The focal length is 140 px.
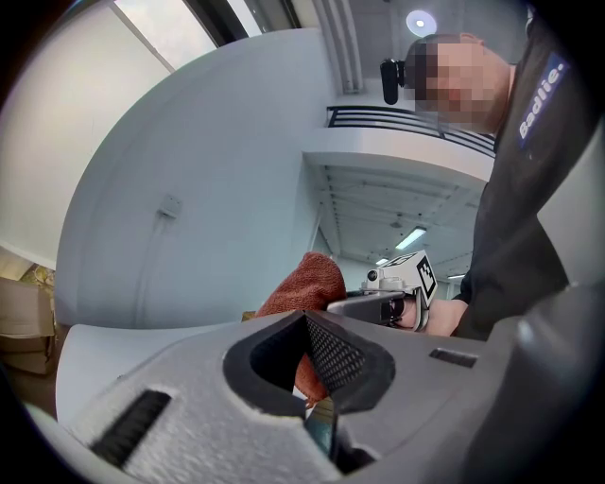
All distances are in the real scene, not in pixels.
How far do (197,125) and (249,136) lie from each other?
1.149 ft

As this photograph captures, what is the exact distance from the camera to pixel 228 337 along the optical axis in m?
0.06

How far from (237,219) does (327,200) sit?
1.88 m

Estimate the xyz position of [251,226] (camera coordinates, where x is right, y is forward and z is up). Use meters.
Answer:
(-0.357, 0.968, 0.102)

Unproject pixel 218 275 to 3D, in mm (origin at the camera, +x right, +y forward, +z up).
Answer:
(-497, 763, -206)

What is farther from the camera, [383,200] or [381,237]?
[381,237]

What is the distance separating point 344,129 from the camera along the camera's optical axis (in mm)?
1354

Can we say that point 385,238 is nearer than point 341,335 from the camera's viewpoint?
No

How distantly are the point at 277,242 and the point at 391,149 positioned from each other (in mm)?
1444

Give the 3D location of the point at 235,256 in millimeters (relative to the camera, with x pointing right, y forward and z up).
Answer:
(-435, 876, -103)

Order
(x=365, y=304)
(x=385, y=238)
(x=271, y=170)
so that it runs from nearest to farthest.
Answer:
(x=365, y=304), (x=271, y=170), (x=385, y=238)

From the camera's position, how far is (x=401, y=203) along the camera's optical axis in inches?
77.63

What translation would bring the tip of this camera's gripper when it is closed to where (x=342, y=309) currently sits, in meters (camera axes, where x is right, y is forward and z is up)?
(0.028, 0.009, -0.009)

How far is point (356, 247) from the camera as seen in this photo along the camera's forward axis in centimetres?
429.2

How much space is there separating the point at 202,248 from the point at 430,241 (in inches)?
151.62

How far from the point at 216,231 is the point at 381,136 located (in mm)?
1731

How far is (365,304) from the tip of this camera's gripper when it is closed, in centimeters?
5.7

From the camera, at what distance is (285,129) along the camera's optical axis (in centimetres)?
104.6

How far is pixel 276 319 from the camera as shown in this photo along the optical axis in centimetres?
9.1

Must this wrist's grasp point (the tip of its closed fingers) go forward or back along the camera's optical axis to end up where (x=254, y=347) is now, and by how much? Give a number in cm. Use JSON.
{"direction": "back", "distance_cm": 5.4}

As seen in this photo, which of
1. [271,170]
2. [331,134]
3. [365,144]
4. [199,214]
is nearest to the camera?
[199,214]

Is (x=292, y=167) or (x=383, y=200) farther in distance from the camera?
(x=383, y=200)

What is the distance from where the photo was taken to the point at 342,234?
3837 mm

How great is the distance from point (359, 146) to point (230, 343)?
1.68 m

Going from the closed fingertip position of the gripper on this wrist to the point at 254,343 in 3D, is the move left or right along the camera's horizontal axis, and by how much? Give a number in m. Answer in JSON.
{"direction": "left", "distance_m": 0.031}

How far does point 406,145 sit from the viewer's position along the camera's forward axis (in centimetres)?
107.8

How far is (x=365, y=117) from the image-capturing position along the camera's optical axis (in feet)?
5.29
